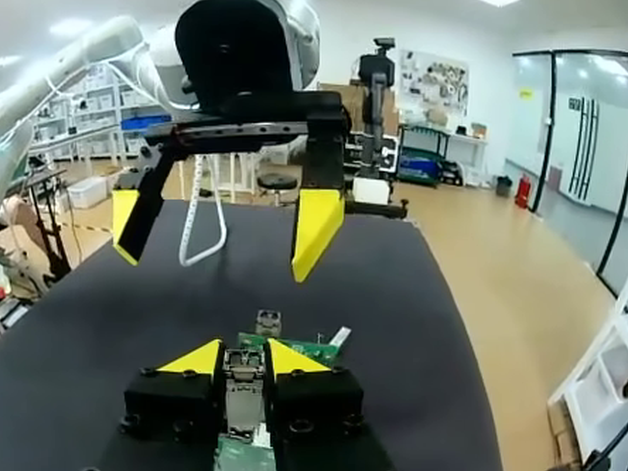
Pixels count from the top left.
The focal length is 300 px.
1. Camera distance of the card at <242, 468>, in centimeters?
13.2 centimeters.
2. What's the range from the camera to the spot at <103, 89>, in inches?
It's about 144.2 inches away.
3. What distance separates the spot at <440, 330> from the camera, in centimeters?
Depth: 40.0 centimeters.
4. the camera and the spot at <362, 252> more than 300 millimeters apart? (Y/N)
Y
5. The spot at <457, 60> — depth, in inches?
139.9 inches or so.
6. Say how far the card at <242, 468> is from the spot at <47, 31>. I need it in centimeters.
Around 587.3 centimeters.
